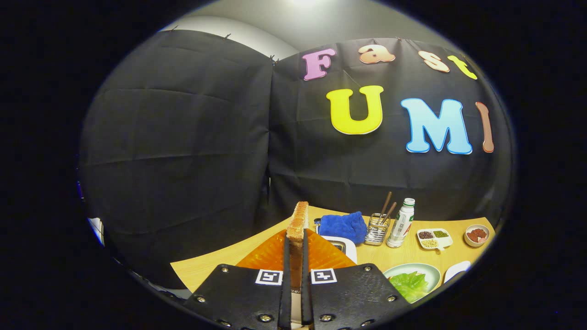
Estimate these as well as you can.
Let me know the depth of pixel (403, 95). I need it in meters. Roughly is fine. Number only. 0.49
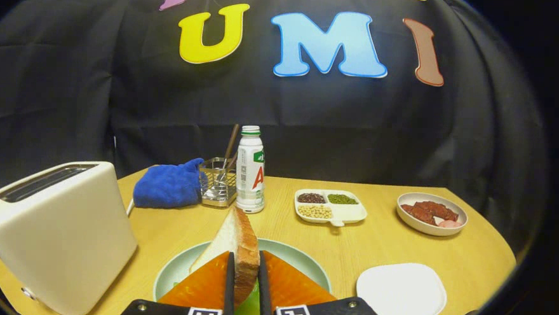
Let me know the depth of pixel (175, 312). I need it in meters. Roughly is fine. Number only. 0.05
